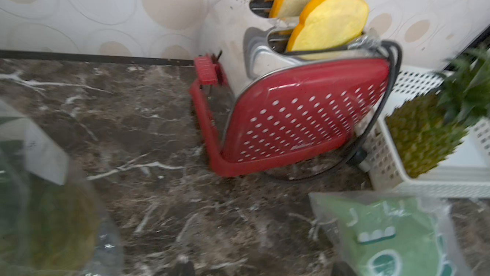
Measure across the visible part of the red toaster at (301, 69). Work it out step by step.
Real span ~ 29.9 cm
Edge pixels: (191, 95), (386, 50)
Span in pixels = sqrt((386 - 191)**2 + (95 - 50)**2) = 200 px
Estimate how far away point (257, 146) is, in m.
0.339
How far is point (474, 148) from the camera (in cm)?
56.5
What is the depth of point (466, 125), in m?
0.352
